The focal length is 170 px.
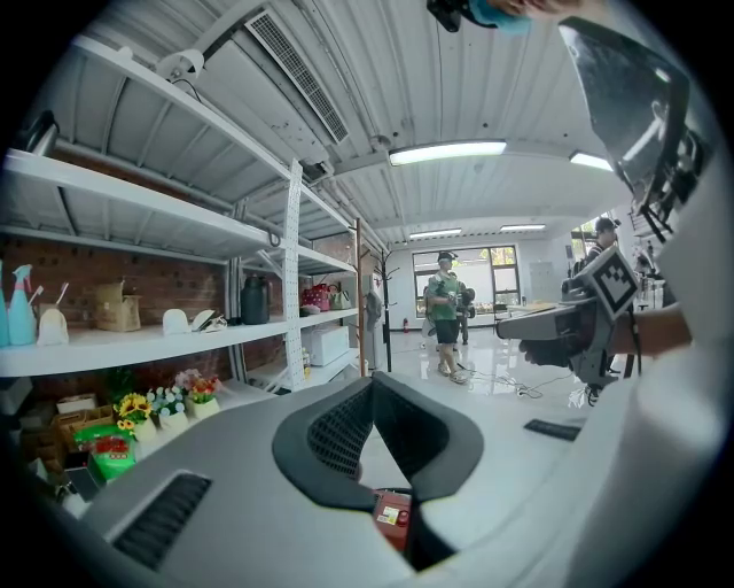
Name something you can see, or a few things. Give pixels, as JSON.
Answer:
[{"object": "red vacuum cleaner", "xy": [392, 518]}]

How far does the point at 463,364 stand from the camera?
7.978 ft

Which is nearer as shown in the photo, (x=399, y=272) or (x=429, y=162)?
(x=429, y=162)

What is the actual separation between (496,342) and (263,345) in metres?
4.182

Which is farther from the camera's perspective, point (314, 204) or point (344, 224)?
point (344, 224)

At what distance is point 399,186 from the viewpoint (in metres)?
2.534

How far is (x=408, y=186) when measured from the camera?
254.9 cm

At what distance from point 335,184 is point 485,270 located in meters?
4.863

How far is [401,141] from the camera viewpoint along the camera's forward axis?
5.290 ft

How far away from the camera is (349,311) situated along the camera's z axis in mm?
1566

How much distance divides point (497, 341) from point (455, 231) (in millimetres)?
2662

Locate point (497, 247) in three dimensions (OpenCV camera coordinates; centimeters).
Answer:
(393.6, -141.5, 459.6)

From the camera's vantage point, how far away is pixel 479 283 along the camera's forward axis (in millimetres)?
4756

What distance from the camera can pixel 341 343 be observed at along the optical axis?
152.0 centimetres

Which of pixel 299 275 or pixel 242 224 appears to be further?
pixel 299 275

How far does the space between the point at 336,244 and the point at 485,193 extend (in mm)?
2880

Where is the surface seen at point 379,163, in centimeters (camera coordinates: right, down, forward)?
(10.1, -151.0, 174.7)

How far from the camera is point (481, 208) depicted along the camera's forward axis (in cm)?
314.3
